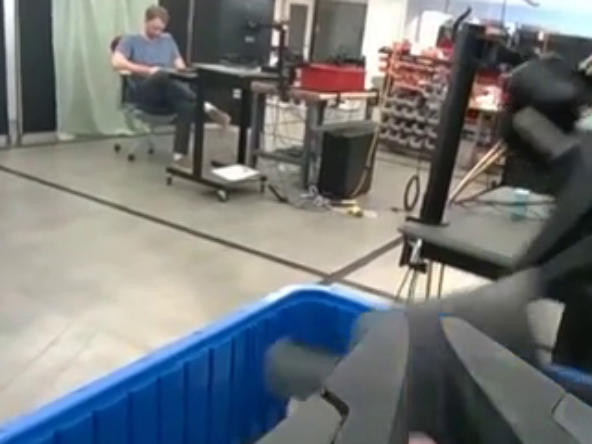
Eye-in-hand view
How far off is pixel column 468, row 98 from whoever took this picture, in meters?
1.086 m

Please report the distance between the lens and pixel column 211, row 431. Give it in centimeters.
58.6 cm

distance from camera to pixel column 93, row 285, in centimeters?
305.1 cm

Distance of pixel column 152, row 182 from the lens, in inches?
190.7 in

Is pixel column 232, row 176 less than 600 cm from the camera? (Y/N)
Y

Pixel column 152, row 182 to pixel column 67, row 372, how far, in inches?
105.4 in

